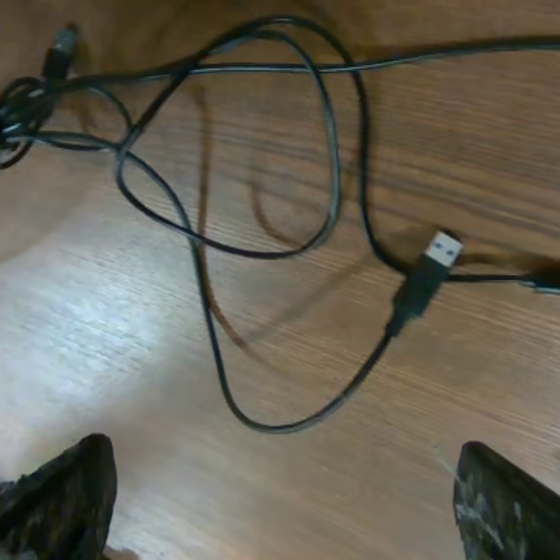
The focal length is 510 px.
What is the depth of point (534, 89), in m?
0.194
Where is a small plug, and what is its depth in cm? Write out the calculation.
Location: (427, 277)
Endpoints: (387, 332), (453, 238)
Apparent size = √((453 - 387)² + (332 - 238)²) = 115 px
Actual size ≈ 5.4 cm
Distance = focal length × actual size / apparent size = 510 × 5.4 / 115 = 23.9 cm
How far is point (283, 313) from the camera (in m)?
0.269
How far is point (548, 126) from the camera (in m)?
0.195
